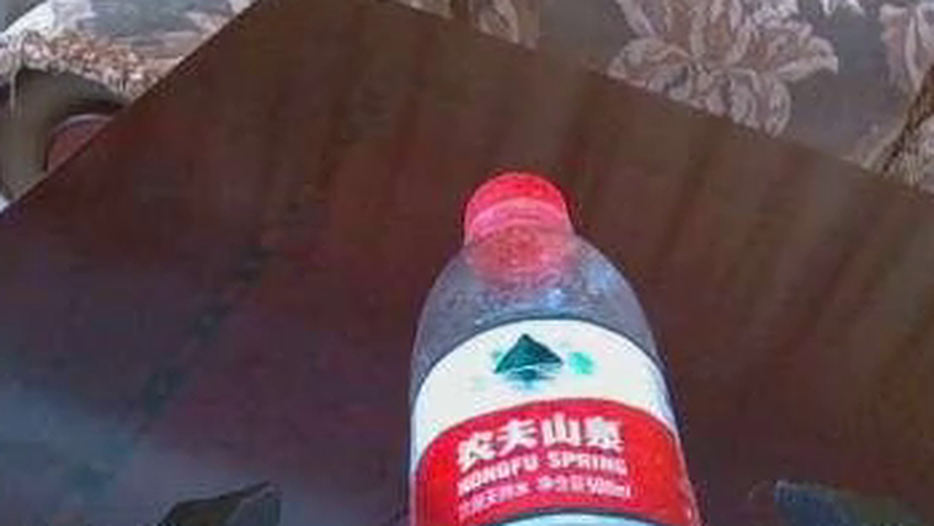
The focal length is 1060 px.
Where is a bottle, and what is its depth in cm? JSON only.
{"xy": [548, 479], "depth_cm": 20.8}
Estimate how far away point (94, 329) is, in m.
0.293
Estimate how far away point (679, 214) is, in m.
0.418
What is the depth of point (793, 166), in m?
0.477
